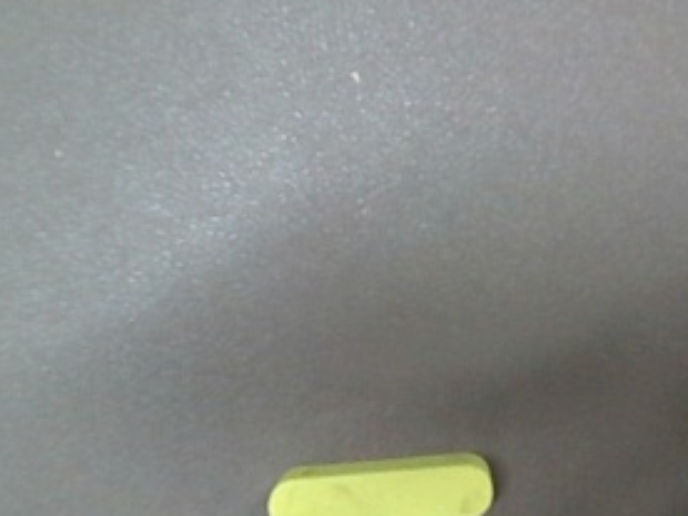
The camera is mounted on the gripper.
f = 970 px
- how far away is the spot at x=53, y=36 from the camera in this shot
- The spot at x=53, y=36 has a depth from the camera of 15.7 centimetres.
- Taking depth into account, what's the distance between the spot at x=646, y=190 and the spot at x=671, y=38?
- distance from the spot at x=646, y=190 to the spot at x=671, y=38 is roughly 2.5 centimetres
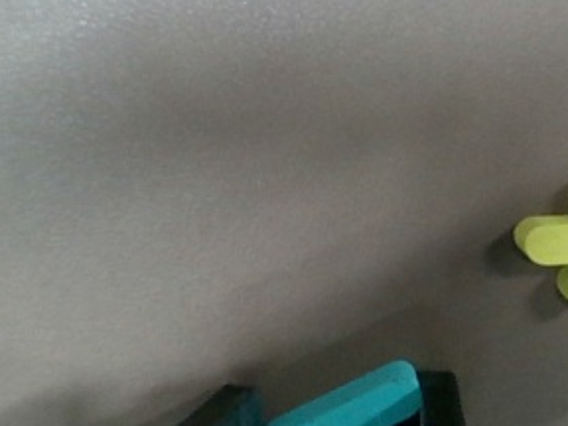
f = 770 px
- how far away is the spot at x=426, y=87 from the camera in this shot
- The spot at x=426, y=87 has a depth from the camera of 14.2 centimetres.
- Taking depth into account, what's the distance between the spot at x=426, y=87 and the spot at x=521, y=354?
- distance from the spot at x=426, y=87 to the spot at x=521, y=354 is roughly 5.8 centimetres
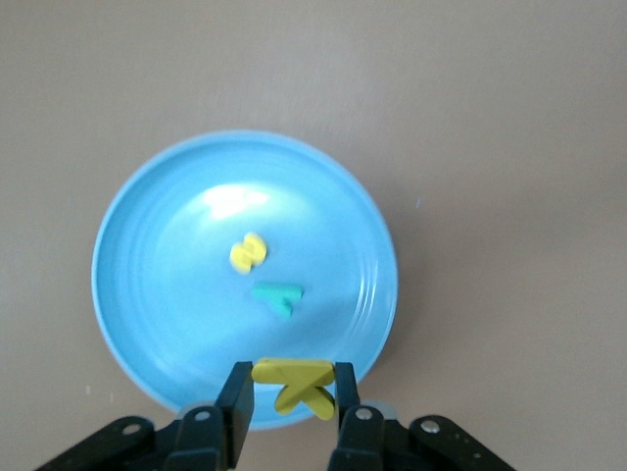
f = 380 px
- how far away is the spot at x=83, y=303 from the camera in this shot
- The spot at x=83, y=303 has a depth from the camera of 27.0 centimetres.
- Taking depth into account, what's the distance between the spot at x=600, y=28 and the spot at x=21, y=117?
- distance from the spot at x=600, y=28 to the spot at x=21, y=117 is roughly 38.7 centimetres
